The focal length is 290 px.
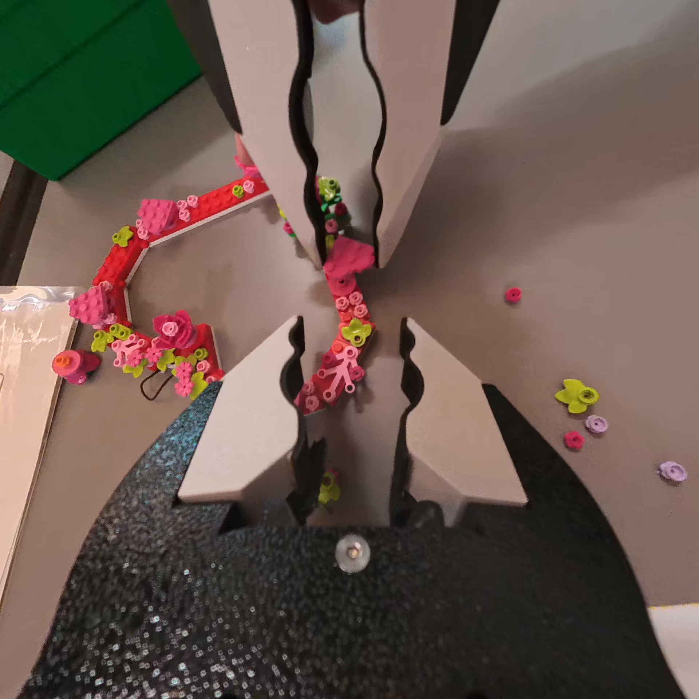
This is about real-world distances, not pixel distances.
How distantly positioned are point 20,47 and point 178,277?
16.1 centimetres

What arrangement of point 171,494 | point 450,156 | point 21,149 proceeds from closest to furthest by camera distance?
point 171,494 < point 450,156 < point 21,149

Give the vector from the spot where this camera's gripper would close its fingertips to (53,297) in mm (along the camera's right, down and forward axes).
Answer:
(-208, -21, 54)

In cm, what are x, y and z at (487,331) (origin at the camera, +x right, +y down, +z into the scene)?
(7.3, -0.9, 15.4)

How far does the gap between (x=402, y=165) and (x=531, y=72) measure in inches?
6.49

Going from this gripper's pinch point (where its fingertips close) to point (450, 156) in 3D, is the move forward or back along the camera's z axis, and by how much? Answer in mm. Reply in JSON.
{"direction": "forward", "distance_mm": 31}

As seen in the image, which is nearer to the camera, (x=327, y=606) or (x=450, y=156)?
(x=327, y=606)

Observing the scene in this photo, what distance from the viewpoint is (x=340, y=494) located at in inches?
5.80

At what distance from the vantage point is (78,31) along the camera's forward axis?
0.187m

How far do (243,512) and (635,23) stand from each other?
33.2 cm

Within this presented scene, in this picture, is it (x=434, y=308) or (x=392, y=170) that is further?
(x=434, y=308)

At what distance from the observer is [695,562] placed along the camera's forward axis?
0.385ft

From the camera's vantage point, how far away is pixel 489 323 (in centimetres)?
15.5

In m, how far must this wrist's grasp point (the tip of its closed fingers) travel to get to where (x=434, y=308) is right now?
0.048

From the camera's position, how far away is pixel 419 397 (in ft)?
0.307

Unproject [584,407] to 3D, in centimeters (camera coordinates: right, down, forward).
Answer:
(10.6, 2.6, 13.3)

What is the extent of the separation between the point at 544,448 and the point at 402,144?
10.6 cm

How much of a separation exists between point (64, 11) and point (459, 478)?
0.326 meters

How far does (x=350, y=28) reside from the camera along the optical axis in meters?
0.226

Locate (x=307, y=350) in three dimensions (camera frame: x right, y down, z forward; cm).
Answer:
(-2.4, 0.0, 17.0)

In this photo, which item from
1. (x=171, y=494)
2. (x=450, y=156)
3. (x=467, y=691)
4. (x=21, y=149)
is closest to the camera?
(x=467, y=691)

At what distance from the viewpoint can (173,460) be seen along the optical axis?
0.225ft

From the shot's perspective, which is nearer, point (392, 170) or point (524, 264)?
point (392, 170)

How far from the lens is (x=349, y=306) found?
0.163m

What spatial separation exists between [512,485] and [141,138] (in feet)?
1.105

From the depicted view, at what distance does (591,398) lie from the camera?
0.446 feet

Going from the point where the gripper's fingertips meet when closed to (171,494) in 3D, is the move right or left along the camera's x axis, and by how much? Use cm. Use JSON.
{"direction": "left", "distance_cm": 3.8}
